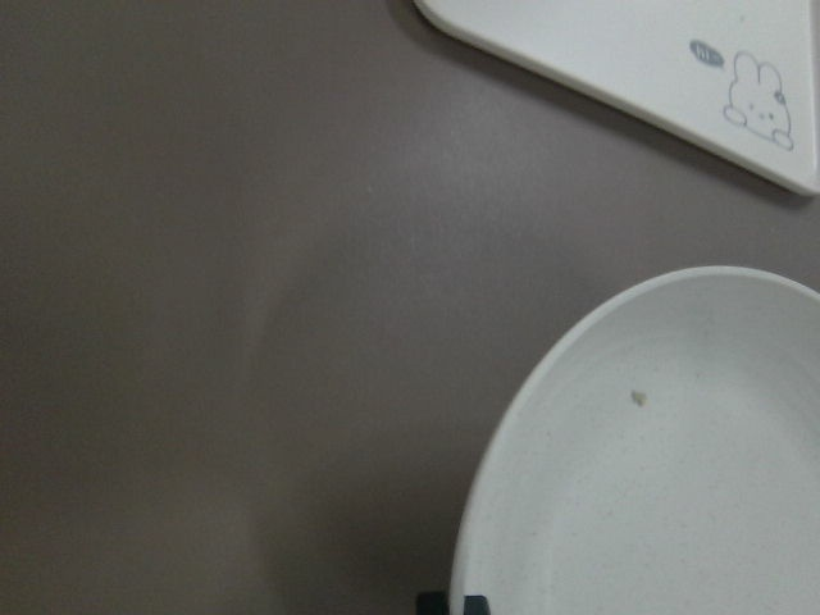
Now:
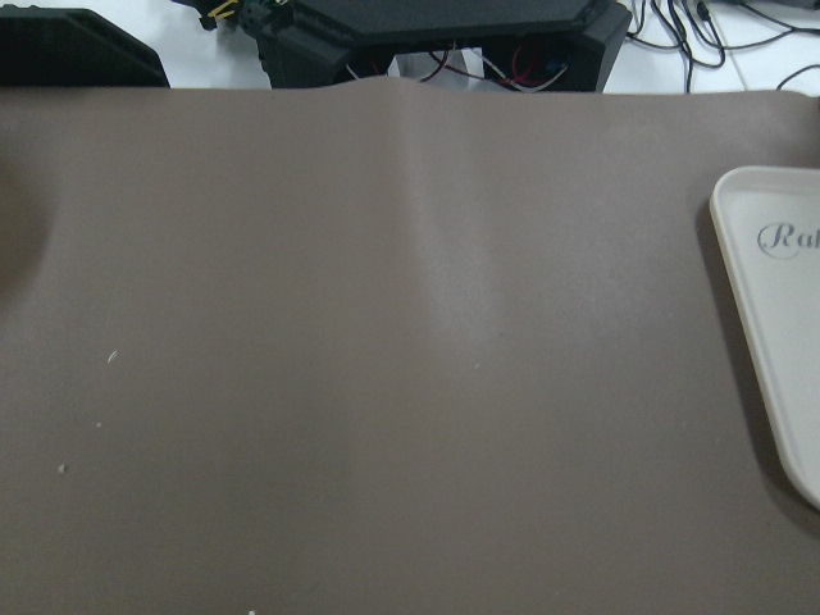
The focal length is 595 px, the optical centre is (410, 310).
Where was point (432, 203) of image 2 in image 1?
out of view
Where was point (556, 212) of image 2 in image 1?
out of view
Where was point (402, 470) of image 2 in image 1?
out of view
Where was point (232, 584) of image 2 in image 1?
out of view
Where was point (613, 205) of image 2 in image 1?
out of view
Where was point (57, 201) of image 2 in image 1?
out of view
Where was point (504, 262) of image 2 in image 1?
out of view
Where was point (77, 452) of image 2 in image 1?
out of view
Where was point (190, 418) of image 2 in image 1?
out of view
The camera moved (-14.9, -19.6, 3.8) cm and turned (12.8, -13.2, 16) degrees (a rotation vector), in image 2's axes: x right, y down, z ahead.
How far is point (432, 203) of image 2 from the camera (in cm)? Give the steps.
In image 1: out of view, so can't triangulate
Estimated depth ≈ 37.6 cm
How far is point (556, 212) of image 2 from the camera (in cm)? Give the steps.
In image 1: out of view, so can't triangulate
Estimated depth ≈ 37.6 cm
